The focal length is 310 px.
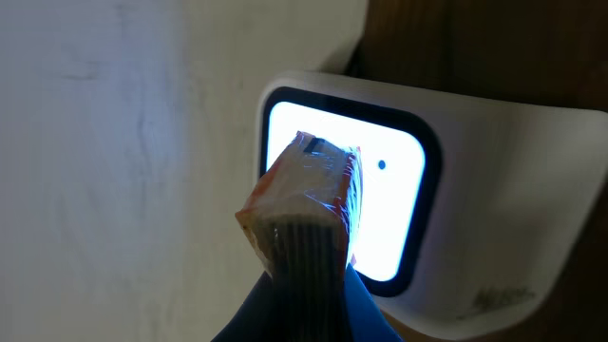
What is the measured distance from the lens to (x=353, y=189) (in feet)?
0.288

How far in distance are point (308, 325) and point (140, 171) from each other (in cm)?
14.9

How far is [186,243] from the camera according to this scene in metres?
0.216

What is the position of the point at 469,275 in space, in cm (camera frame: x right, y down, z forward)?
(5.6, 3.6, 10.4)

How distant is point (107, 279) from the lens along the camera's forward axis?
19.9cm

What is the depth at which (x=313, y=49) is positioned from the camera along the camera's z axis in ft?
0.672

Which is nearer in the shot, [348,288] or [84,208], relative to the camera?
[348,288]

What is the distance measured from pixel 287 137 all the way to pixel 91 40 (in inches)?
4.16

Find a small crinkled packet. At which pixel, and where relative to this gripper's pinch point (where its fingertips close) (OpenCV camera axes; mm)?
(306, 200), offset (1, -27, -24)

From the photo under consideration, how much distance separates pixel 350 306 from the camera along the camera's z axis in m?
0.066

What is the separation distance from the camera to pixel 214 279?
0.239m

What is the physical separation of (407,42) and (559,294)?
5.76 inches

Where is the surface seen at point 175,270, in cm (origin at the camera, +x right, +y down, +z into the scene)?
(-9.4, 7.1, 22.0)

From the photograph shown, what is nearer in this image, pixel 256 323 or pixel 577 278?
pixel 256 323

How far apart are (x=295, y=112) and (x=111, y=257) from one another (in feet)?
0.515

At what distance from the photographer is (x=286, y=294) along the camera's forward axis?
7.4cm

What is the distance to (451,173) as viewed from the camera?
0.094 m

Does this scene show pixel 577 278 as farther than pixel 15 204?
No

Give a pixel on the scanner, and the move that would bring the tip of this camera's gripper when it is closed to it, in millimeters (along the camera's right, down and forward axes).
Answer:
[404,203], offset (35, -22, 11)
